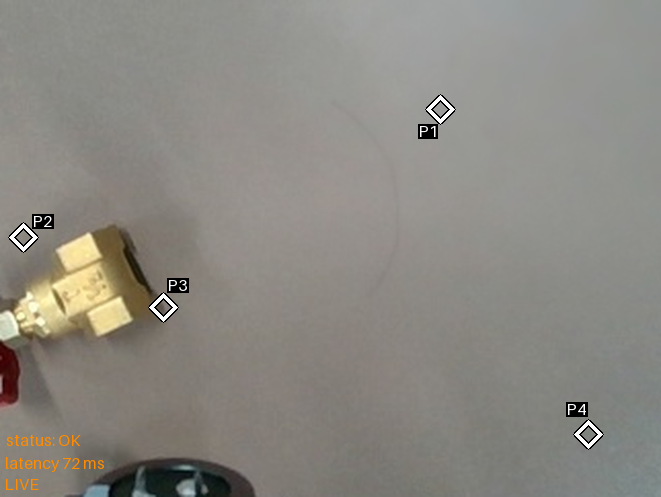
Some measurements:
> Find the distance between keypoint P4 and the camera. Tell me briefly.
26.9 cm from the camera.
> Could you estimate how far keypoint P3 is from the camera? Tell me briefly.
Approximately 28.5 cm.
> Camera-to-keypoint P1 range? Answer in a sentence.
I'd estimate 26.1 cm.
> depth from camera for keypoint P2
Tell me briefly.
Looks like 28.9 cm.
